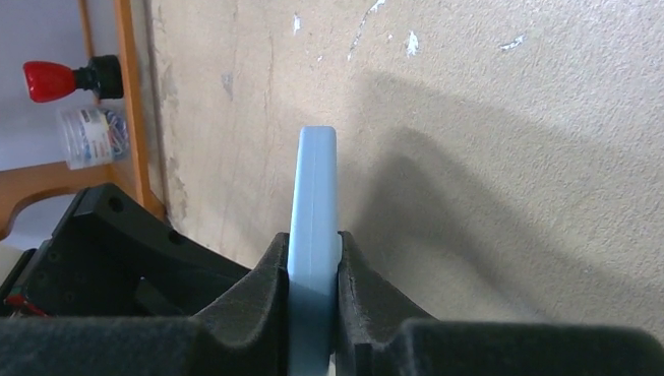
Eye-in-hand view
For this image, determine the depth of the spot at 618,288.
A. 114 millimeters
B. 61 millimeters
A.

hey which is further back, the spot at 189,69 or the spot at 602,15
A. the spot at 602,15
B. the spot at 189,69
B.

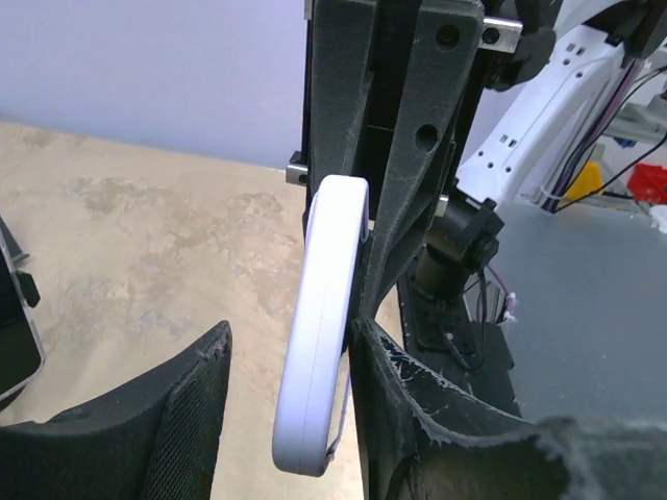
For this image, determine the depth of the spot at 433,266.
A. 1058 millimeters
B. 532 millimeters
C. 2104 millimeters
B.

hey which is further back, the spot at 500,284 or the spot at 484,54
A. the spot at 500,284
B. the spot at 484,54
A.

